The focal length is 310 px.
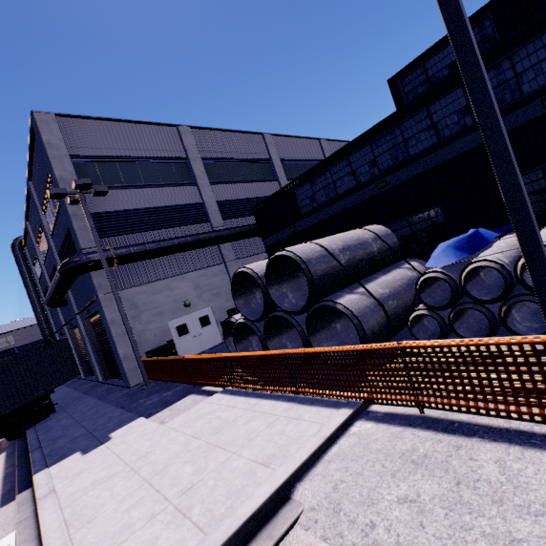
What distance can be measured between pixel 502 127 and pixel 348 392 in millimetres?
5334

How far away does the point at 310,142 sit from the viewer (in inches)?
1227

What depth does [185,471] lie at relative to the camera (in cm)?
570

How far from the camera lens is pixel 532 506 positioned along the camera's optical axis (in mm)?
2935

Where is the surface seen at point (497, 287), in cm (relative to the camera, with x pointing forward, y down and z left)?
(728, 36, -551)

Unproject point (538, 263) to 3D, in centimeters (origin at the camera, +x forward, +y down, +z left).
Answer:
(313, -10, -281)

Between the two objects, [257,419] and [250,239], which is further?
[250,239]

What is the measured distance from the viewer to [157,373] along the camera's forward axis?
48.9 ft

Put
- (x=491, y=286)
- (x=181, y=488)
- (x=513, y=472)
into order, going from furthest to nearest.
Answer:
(x=491, y=286) → (x=181, y=488) → (x=513, y=472)

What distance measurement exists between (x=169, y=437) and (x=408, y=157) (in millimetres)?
13219

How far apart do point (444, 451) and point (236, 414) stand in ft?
15.7

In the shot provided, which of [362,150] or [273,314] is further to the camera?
[362,150]

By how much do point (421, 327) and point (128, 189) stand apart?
17.5 meters

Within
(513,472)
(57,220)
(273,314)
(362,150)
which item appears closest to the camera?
(513,472)

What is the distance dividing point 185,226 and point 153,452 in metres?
15.4

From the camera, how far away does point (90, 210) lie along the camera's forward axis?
669 inches

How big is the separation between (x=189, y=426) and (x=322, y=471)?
4.40m

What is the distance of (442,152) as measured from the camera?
38.3ft

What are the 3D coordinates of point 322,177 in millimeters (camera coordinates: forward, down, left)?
(16063, -5039, -2602)

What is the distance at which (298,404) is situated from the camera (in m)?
6.79

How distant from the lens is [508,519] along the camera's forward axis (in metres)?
2.89

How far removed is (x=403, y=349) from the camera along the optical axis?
4.99 m

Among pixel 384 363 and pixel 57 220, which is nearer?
pixel 384 363
